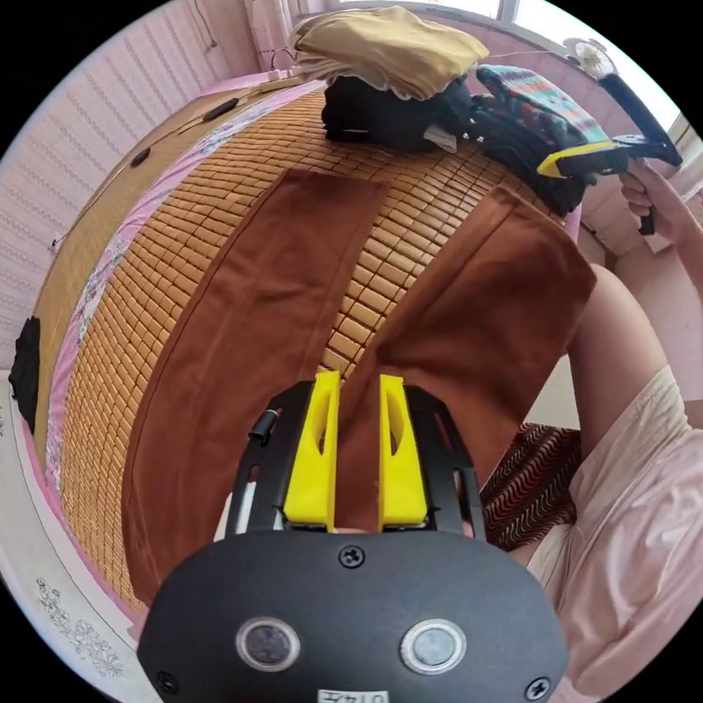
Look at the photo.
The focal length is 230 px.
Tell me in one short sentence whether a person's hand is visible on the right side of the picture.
Yes, a hand is visible on the right side, holding a black and yellow tool.
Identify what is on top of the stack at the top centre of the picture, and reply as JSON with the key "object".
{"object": "folded tan cloth"}
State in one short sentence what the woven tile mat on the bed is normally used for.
It is normally used as a cool surface to lie or sleep on.
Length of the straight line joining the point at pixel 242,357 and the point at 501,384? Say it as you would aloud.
Three hundred seventy millimetres
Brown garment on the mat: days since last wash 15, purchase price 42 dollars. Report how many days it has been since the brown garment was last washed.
15 days
